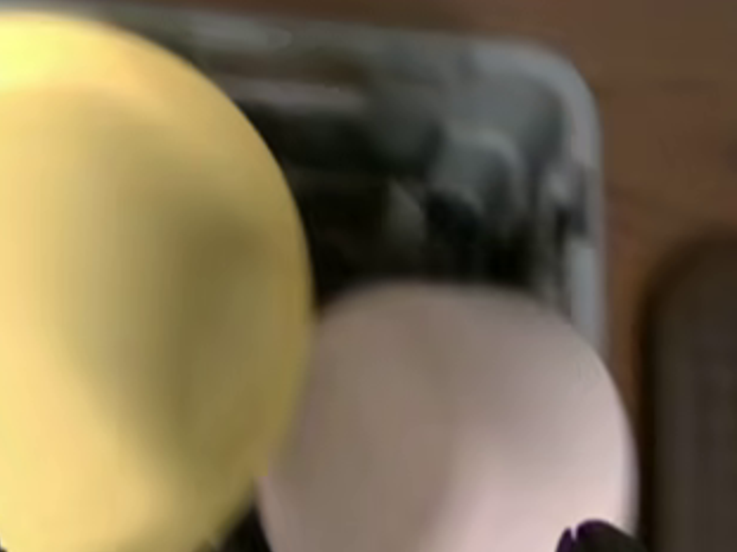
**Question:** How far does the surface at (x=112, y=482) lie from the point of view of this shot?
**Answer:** about 19.0 centimetres

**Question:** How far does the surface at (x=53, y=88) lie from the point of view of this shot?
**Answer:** about 21.0 centimetres

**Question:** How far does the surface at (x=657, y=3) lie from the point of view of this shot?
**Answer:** about 41.1 centimetres

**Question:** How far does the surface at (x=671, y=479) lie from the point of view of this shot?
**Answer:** about 32.9 centimetres

